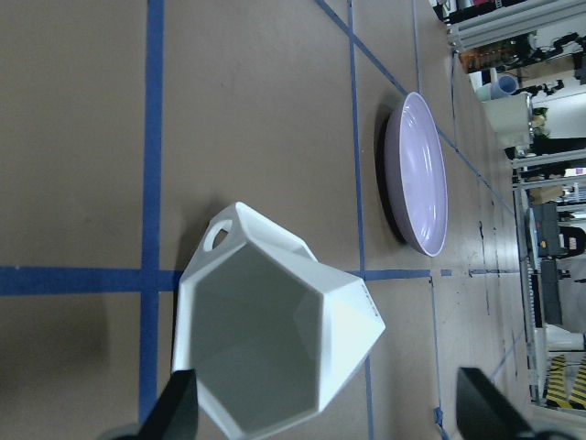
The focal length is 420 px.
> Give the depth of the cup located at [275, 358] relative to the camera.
17.4cm
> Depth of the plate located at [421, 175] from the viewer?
57.3cm
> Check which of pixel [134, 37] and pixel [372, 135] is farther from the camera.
pixel [372, 135]
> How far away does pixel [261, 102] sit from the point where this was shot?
27.9cm
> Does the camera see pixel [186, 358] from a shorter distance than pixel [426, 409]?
yes
